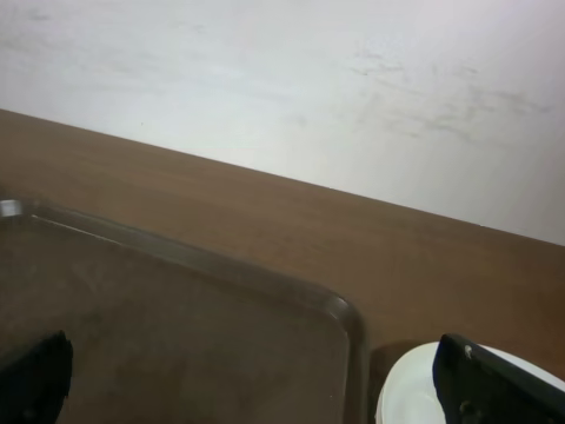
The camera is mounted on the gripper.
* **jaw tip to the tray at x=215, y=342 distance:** 8.9 inches
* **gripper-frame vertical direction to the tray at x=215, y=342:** down
